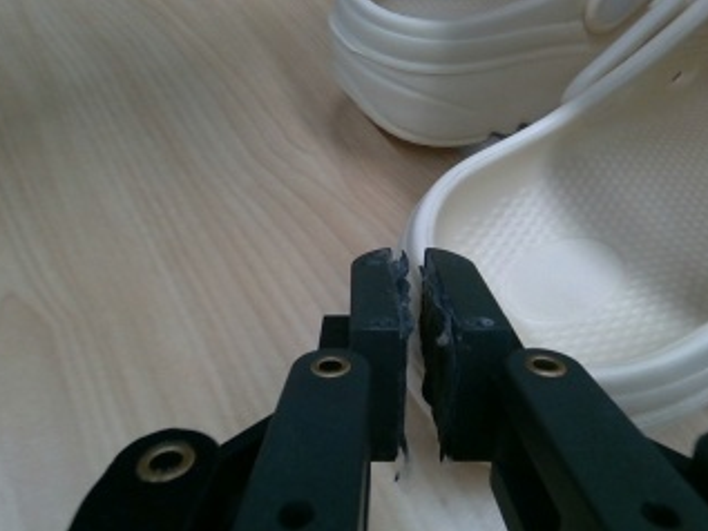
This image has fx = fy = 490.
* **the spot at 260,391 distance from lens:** 160mm
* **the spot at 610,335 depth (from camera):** 158mm
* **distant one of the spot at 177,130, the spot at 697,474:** The spot at 177,130
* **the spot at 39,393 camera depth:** 161mm
